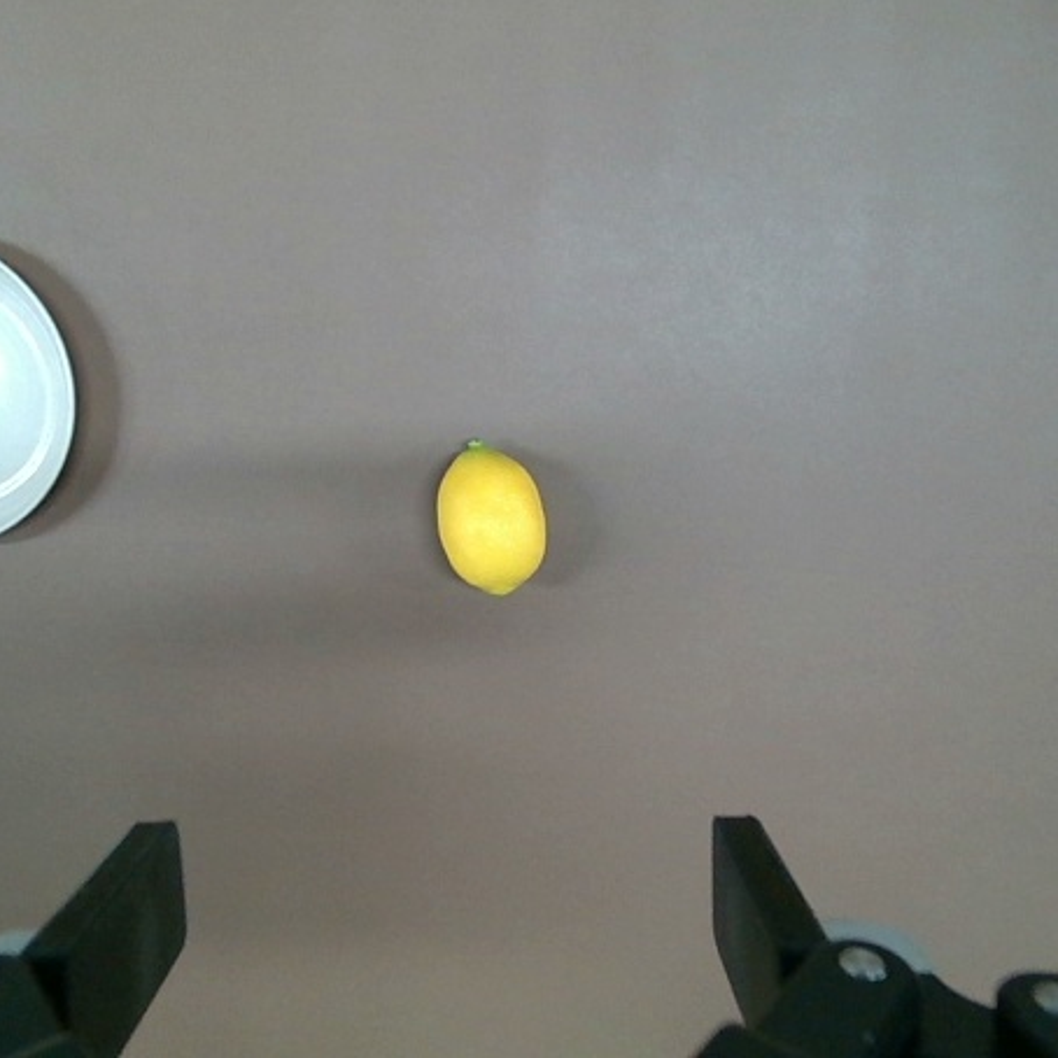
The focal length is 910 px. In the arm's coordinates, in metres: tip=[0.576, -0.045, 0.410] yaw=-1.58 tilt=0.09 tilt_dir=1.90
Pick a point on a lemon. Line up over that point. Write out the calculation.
Lemon: at (490, 511)
Going straight down, the gripper lands at: (536, 513)
Error right in the image ≈ -0.025 m
Error up in the image ≈ 0.003 m
Image right, in the arm's axes = (cos(yaw), sin(yaw)) = (cos(-1.58), sin(-1.58)) = (-0.009, -1.000)
Image up, in the arm's axes = (-sin(yaw), cos(yaw)) = (1.000, -0.009)
Move = error right × image right + error up × image up = -0.025 × (-0.009, -1.000) + 0.003 × (1.000, -0.009) = (0.003, 0.025) m
New position = tip + move = (0.576, -0.045) + (0.003, 0.025) = (0.579, -0.020) m
Distance to move = √(0.003² + 0.025²) = 0.025 m
Already lined up (within 0.02 m)? 0.025 ≥ 0.02, so no
